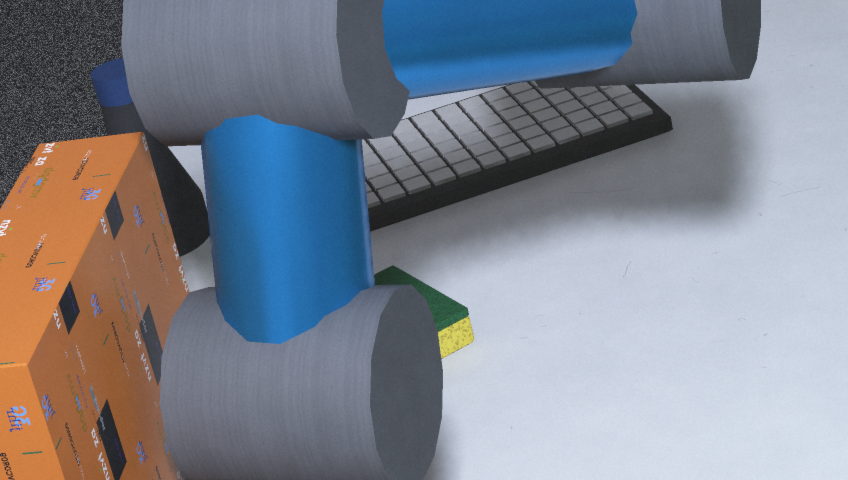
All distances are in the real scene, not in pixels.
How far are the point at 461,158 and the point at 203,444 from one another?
635 mm

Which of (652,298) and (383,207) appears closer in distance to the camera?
(652,298)

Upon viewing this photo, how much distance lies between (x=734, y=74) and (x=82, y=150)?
317mm

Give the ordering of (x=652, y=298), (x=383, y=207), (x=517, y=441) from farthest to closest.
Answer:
(x=383, y=207)
(x=652, y=298)
(x=517, y=441)

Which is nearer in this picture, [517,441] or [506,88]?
[517,441]

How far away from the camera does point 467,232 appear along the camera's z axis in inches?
62.87

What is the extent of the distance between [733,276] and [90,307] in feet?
1.884

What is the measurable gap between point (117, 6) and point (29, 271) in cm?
280.4

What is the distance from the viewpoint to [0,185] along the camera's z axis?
128.34 inches

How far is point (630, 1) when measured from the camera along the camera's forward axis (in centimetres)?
111.6

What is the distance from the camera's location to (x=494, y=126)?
1692 millimetres

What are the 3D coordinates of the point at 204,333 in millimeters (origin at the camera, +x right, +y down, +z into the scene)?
(-100, 43, 1058)

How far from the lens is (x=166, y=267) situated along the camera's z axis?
1125 mm

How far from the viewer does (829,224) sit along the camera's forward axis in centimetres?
151.1

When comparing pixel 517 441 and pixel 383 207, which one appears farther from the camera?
pixel 383 207

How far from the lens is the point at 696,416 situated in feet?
4.429

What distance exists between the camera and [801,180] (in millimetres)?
1568

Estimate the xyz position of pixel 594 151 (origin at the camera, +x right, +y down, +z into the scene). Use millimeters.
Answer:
(121, -63, 1654)

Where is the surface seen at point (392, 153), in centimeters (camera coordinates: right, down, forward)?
(-2.3, -6.3, 168.7)

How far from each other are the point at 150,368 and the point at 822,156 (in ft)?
2.151

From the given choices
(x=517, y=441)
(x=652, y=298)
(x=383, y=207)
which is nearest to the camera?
(x=517, y=441)

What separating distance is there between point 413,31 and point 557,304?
0.468 metres

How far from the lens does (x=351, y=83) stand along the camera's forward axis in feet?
3.301
